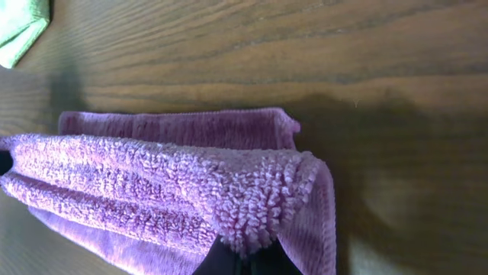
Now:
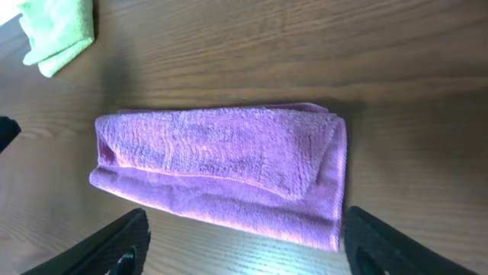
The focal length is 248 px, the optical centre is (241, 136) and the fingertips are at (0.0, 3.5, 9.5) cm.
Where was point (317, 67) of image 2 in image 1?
[315, 49]
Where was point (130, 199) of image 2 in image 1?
[67, 238]
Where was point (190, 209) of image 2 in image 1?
[125, 264]
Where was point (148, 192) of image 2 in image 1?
[82, 234]
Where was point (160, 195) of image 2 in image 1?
[94, 239]
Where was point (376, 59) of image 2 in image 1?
[420, 32]
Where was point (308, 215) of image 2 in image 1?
out of view
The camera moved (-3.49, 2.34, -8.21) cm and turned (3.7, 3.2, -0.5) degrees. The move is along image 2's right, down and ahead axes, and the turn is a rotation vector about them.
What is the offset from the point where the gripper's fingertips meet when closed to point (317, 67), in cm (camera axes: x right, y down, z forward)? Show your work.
Match in image 1: (315, 49)
Lens distortion: small
Without the rotation = (315, 49) rotated by (-3.7, -3.2, 0.5) degrees = (299, 68)
Shift in x = 299 - 317 = -18 px
Pixels from centre = 299 - 241 = 58 px
Depth = (focal length * move right - pixels from centre * move ahead) / shift = (248 * (-3.49) - 58 * (-8.21)) / (-18) = (-865.52 - (-476.18)) / (-18) = -389.34 / (-18) = 21.6 cm
Right of the camera = (x - centre x) * depth / focal length = (317 - 241) * 21.6 / 248 = 6.6 cm
Down from the camera = (y - centre y) * depth / focal length = (67 - 136) * 21.6 / 248 = -6.0 cm
Offset = (right, down, depth) - fingertips = (6.6, -6.0, 21.6) - (0.0, 3.5, 9.5) = (6.6, -9.5, 12.1) cm
Between the fingers? no
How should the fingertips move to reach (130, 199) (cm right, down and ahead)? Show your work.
Match in image 1: (67, 238)
Lens distortion: small
Without the rotation = (67, 238) rotated by (-3.7, -3.2, 0.5) degrees = (39, 261)
Shift in x = 39 - 130 = -91 px
Pixels from centre = 39 - 241 = -202 px
Depth = (focal length * move right - pixels from centre * move ahead) / shift = (248 * (-3.49) - (-202) * (-8.21)) / (-91) = (-865.52 - 1658.42) / (-91) = -2523.94 / (-91) = 27.7 cm
Right of the camera: about -12.6 cm
Down from the camera: about 7.1 cm
Offset = (right, down, depth) - fingertips = (-12.6, 7.1, 27.7) - (0.0, 3.5, 9.5) = (-12.6, 3.6, 18.2) cm
Between the fingers? no
